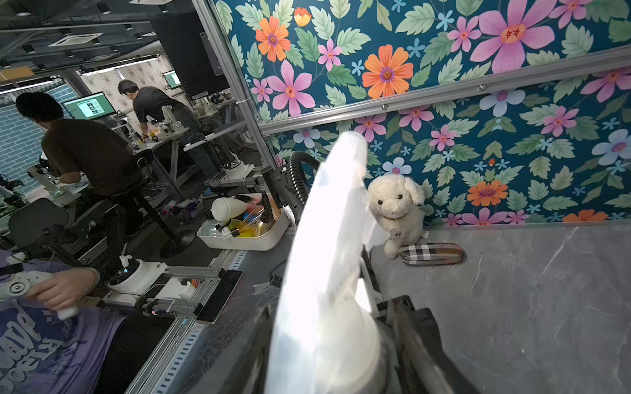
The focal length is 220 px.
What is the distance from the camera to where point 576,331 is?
42.7cm

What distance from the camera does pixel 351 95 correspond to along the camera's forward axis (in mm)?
570

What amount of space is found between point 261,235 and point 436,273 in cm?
54.3

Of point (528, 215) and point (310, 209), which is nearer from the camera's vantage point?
point (310, 209)

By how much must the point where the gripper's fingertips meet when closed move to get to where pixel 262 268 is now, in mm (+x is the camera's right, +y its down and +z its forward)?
(-216, 194, 661)

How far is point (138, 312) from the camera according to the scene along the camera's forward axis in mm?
764

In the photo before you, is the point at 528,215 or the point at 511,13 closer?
the point at 511,13

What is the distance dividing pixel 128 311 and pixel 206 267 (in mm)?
286

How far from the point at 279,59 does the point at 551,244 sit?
2.700ft

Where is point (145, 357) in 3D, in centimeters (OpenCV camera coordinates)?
(-52.4, 44.6, 64.0)

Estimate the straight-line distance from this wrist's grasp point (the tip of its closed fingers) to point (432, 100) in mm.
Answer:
538

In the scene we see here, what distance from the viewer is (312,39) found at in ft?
1.70

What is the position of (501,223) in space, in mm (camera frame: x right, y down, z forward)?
(546, 90, 688)

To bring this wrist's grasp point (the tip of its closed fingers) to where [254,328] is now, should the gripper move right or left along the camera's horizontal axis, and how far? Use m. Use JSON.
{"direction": "left", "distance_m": 0.026}

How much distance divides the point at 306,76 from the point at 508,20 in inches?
16.83

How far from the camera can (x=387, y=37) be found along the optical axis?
19.13 inches

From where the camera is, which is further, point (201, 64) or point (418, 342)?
point (201, 64)

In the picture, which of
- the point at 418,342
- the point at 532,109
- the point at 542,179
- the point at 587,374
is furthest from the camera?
the point at 542,179

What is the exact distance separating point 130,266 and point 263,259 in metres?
0.47

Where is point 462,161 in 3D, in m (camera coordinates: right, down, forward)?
(0.375, -0.079, 0.607)

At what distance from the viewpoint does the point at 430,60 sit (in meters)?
0.49

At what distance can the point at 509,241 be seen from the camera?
0.61m

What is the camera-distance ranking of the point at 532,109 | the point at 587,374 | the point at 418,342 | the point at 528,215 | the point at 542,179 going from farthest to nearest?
the point at 528,215 → the point at 542,179 → the point at 532,109 → the point at 587,374 → the point at 418,342

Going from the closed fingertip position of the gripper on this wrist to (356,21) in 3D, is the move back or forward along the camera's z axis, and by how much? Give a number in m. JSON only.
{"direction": "forward", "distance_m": 0.388}

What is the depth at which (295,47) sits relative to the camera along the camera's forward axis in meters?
0.53

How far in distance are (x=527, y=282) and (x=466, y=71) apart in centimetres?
47.5

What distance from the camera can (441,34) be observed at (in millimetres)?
463
